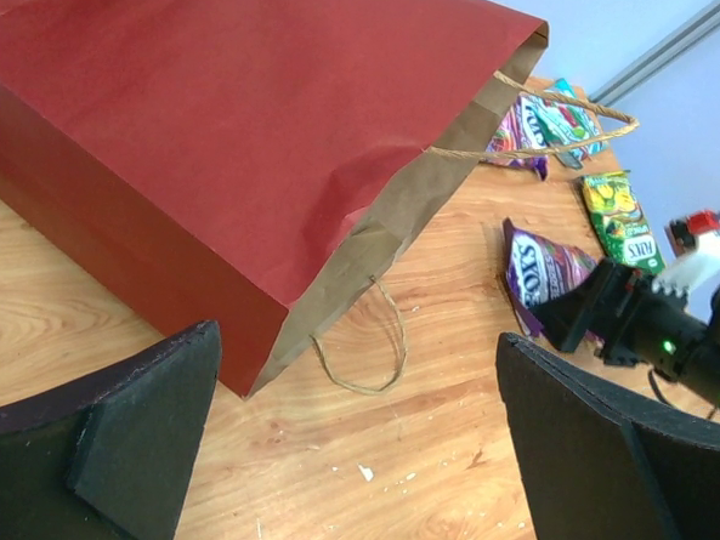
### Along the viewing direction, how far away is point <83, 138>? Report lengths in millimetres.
Its depth is about 226 mm.

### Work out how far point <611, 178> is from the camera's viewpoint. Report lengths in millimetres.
Point <611, 178> sits about 703 mm away.

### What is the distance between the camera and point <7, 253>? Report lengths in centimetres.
30.8 cm.

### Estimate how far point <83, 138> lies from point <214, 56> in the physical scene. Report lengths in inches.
Looks like 3.2 in.

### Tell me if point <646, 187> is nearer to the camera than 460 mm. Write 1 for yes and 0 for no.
0

